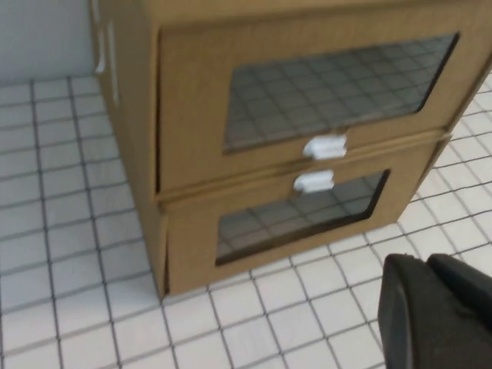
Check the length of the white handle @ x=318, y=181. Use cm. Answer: Best guess, 3.5 cm.
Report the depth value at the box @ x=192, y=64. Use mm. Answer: Somewhere near 266 mm.
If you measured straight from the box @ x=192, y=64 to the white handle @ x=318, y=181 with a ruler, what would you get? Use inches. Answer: It's about 6.6 in.
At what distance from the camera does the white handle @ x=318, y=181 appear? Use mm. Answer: I'd say 392 mm.
